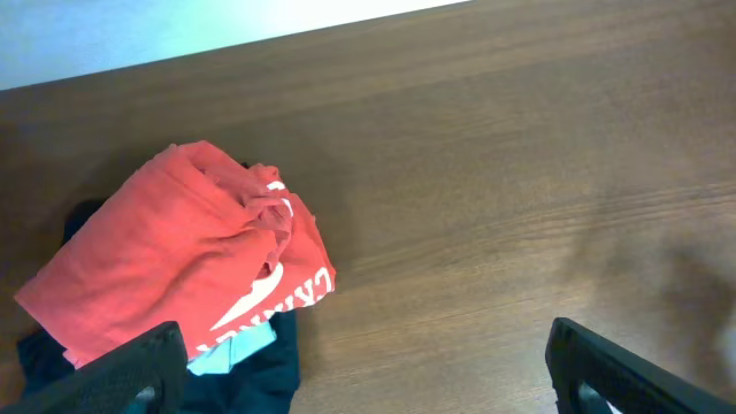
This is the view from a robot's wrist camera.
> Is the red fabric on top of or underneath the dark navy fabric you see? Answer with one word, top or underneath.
Top
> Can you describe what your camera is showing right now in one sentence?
A crumpled red fabric item with white markings lies over dark navy fabric and a light blue piece on a brown wooden surface, with two dark gripper fingers at the bottom of the view.
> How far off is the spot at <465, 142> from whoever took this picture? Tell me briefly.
The spot at <465, 142> is at a depth of 53.3 cm.
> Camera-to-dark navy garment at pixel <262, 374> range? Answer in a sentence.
The dark navy garment at pixel <262, 374> lies at roughly 39.2 cm from the camera.
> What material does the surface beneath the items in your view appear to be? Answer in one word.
Wood
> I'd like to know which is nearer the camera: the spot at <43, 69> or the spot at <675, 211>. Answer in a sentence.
Weighing the spot at <43, 69> against the spot at <675, 211> for camera distance, the nearer is the spot at <675, 211>.
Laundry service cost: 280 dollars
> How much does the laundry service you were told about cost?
The laundry service costs 280 dollars.
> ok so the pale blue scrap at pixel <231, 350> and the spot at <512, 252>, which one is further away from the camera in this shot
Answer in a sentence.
Of the pale blue scrap at pixel <231, 350> and the spot at <512, 252>, the more remote from the camera is the spot at <512, 252>.
